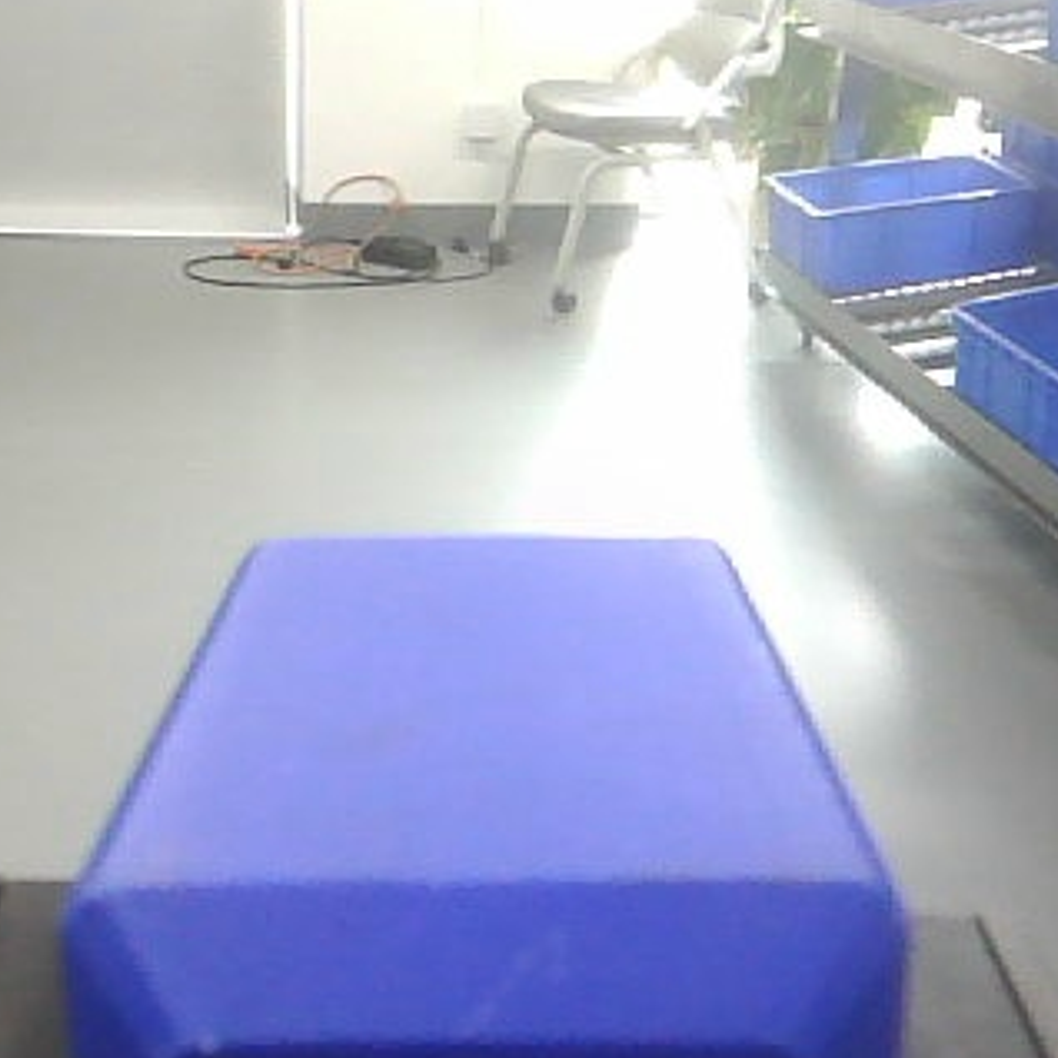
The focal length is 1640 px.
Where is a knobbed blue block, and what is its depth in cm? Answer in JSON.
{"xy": [490, 933], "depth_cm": 8.1}
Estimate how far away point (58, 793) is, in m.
1.93
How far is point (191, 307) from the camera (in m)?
3.52
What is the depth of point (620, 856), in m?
0.08
